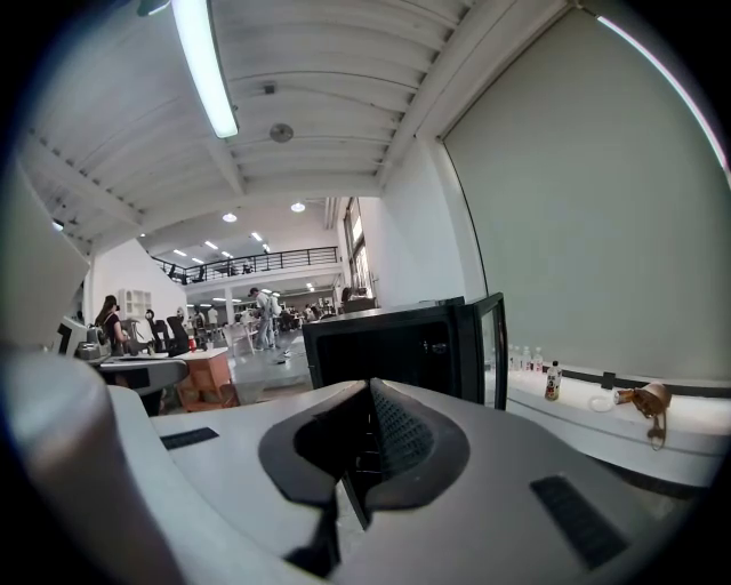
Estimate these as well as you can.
If you measured straight from the spot at pixel (x=491, y=283) to the spot at pixel (x=410, y=270) with a ruler, what would you get?
=> Just about 1.02 m.
Is the spot at pixel (x=376, y=157) at less than 1.6 m from the camera? Write 1 for yes and 0 for no.
=> 0
What's the camera depth reading for the spot at pixel (x=491, y=283)?
=> 1.31 m.
Estimate the true distance between the spot at pixel (x=464, y=205) and the spot at pixel (x=337, y=170).
=> Just about 1.95 m.
distance camera the spot at pixel (x=464, y=205)
=> The depth is 1.41 m.
What distance separates the spot at pixel (x=486, y=235) from the spot at pixel (x=376, y=157)?
=> Around 1.96 m.
distance from camera to the spot at pixel (x=367, y=201)?
=> Looks like 3.38 m.
